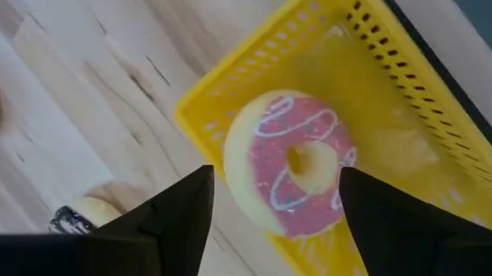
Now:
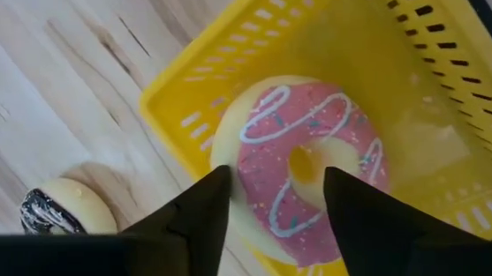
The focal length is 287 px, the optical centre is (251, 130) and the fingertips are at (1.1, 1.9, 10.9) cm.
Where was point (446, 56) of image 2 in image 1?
[403, 73]
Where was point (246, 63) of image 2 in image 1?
[254, 82]
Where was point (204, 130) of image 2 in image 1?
[220, 134]
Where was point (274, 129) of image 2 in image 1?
[280, 128]
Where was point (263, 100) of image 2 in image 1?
[274, 106]
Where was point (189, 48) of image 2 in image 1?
[214, 70]
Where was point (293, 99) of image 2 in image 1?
[296, 108]
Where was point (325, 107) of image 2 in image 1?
[318, 118]
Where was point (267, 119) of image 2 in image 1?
[275, 120]
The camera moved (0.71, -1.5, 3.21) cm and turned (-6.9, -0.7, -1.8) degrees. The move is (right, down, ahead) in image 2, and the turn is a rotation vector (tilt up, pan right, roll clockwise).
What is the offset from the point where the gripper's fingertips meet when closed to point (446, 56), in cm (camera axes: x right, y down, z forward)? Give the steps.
In image 1: (403, 73)
Lens distortion: small
Corrected for the turn = (403, 73) rotated by (6.9, 0.7, 1.8) degrees = (415, 41)
Shift in x = 415 − 446 = -31 px
Pixels from centre = 415 − 251 = 164 px
Depth = (focal length × move right − pixels from centre × move ahead) ÷ shift = (287 × 0.71 − 164 × 3.21) ÷ (-31) = (203.77 − 526.44) ÷ (-31) = -322.67 ÷ (-31) = 10.4 cm
Right of the camera = (x − centre x) × depth ÷ focal length = (446 − 251) × 10.4 ÷ 287 = 7.1 cm
Down from the camera = (y − centre y) × depth ÷ focal length = (56 − 130) × 10.4 ÷ 287 = -2.7 cm
From the fingertips = (right, down, depth) − fingertips = (7.1, -2.7, 10.4) − (1.1, 1.9, 10.9) = (6.0, -4.6, -0.5) cm
Between the fingers? no
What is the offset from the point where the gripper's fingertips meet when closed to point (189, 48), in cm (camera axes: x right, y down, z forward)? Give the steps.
In image 1: (214, 70)
Lens distortion: small
Corrected for the turn = (214, 70) rotated by (6.9, 0.7, 1.8) degrees = (219, 32)
Shift in x = 219 − 189 = 30 px
Pixels from centre = 219 − 251 = -32 px
Depth = (focal length × move right − pixels from centre × move ahead) ÷ shift = (287 × 0.71 − (-32) × 3.21) ÷ 30 = (203.77 − (-102.72)) ÷ 30 = 306.49 ÷ 30 = 10.2 cm
Right of the camera = (x − centre x) × depth ÷ focal length = (189 − 251) × 10.2 ÷ 287 = -2.2 cm
Down from the camera = (y − centre y) × depth ÷ focal length = (48 − 130) × 10.2 ÷ 287 = -2.9 cm
From the fingertips = (right, down, depth) − fingertips = (-2.2, -2.9, 10.2) − (1.1, 1.9, 10.9) = (-3.3, -4.8, -0.7) cm
Between the fingers? no
